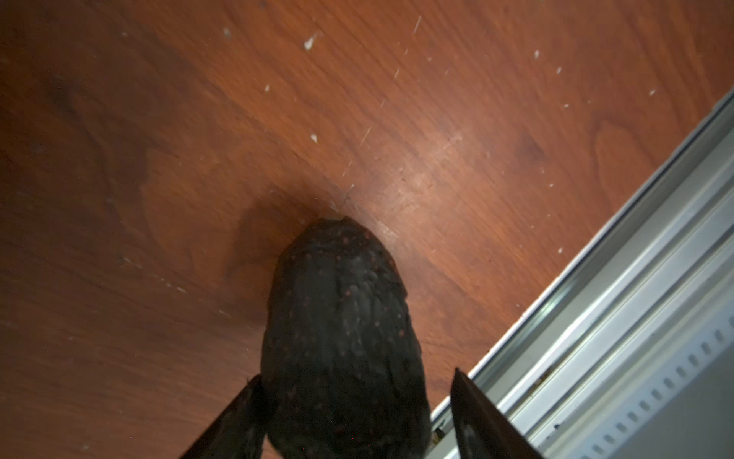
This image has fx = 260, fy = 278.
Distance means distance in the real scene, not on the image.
How far does pixel (290, 210) sit from pixel (545, 259)?
134 millimeters
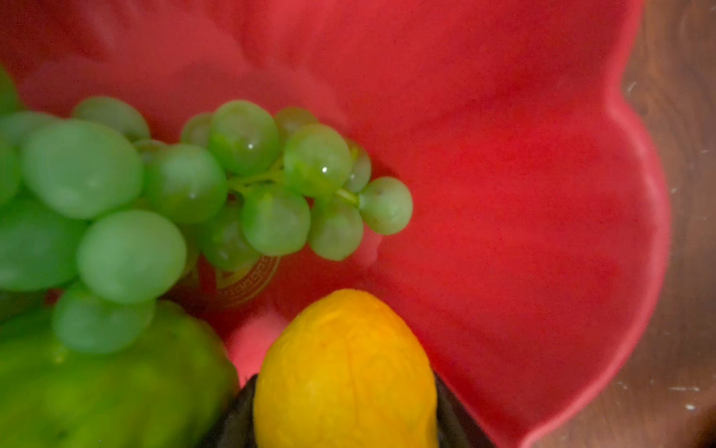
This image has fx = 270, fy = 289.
How far does pixel (489, 310) sit from pixel (569, 241)?
28 millimeters
